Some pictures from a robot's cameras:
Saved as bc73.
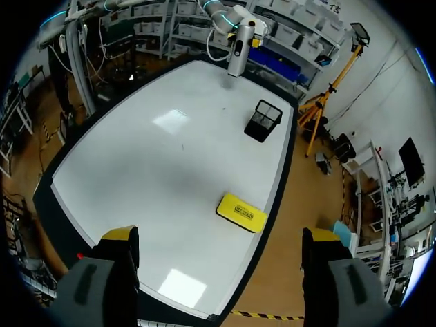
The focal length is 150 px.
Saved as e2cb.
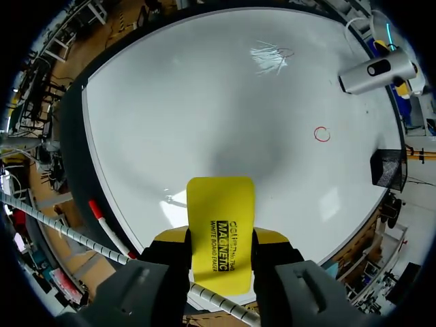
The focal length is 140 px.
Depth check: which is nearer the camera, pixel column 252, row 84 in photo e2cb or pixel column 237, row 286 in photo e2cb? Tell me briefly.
Should be pixel column 237, row 286 in photo e2cb.
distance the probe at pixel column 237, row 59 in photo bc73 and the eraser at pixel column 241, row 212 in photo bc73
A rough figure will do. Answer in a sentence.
I get 17 inches.
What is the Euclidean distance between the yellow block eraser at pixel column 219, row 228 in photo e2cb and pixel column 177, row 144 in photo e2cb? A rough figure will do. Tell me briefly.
About 5 inches, straight-line.
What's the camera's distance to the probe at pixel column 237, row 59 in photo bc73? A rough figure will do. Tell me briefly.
Approximately 14 inches.
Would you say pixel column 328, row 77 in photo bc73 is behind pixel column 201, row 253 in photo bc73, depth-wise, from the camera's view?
yes
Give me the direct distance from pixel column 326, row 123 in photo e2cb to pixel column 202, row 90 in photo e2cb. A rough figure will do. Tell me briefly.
Around 8 inches, point to point.
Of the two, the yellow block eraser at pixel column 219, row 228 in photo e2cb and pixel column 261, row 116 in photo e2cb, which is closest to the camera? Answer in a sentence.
The yellow block eraser at pixel column 219, row 228 in photo e2cb is in front.
